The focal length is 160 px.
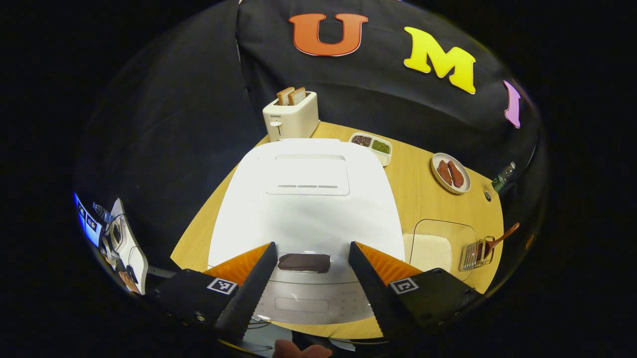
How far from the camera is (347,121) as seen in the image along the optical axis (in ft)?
2.064

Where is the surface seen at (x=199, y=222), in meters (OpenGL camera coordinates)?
(-0.325, -0.130, -0.334)

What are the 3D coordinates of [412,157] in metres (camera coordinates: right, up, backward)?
(0.321, 0.089, -0.466)

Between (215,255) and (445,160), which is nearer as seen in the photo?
(215,255)

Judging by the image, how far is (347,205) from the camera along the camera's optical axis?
17.4cm

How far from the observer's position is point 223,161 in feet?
2.406

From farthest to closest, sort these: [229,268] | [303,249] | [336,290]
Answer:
[303,249] → [336,290] → [229,268]

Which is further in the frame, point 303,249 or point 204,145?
point 204,145

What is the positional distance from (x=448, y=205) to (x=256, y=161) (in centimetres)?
50.8

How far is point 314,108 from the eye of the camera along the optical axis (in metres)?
0.469

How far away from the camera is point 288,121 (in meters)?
0.384

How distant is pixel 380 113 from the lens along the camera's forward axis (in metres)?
0.553

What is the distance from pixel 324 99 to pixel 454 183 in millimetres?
616

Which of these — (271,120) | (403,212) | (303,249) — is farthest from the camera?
(271,120)

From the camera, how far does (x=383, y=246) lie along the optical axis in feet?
0.462

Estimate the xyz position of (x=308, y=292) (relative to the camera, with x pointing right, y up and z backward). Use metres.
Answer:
(-0.009, -0.116, -0.112)

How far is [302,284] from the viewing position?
11.8cm

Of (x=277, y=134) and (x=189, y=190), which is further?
(x=189, y=190)

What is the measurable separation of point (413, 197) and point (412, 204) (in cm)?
2.4

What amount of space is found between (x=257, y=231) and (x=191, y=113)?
674 mm

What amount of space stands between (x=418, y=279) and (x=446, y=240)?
1.089 ft

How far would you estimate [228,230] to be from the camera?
14.7 centimetres

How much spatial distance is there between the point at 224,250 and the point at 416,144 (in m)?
0.765
